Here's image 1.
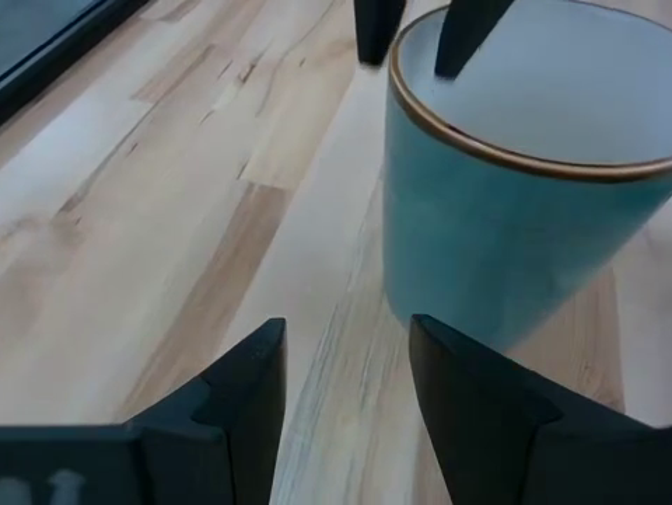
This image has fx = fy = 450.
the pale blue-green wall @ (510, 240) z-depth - 5.3 inches
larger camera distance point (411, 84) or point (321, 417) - point (321, 417)
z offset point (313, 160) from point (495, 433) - 8.8 inches
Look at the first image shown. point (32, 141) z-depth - 11.8 inches
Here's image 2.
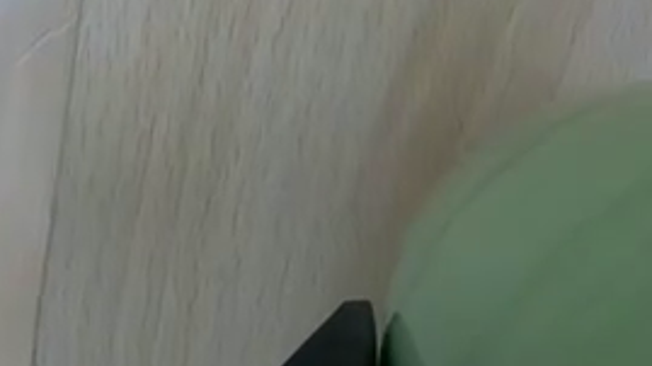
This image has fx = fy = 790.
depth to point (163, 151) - 7.3 inches
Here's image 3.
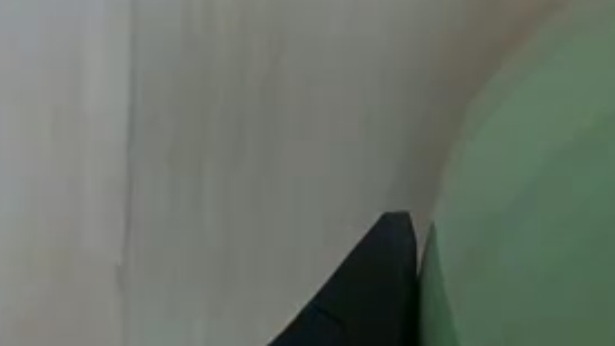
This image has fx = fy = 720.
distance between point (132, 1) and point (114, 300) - 3.4 inches
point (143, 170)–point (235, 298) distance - 1.8 inches
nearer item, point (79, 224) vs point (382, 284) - point (382, 284)
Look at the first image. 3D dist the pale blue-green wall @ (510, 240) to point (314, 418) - 4.3 inches
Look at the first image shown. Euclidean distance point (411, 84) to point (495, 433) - 4.2 inches
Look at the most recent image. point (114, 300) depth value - 8.4 inches
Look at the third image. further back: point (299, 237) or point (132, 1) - point (299, 237)
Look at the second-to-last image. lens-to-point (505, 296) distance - 3.1 inches
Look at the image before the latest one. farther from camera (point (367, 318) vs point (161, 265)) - point (161, 265)
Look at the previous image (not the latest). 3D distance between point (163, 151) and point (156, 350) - 2.1 inches
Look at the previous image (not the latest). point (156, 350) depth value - 7.9 inches
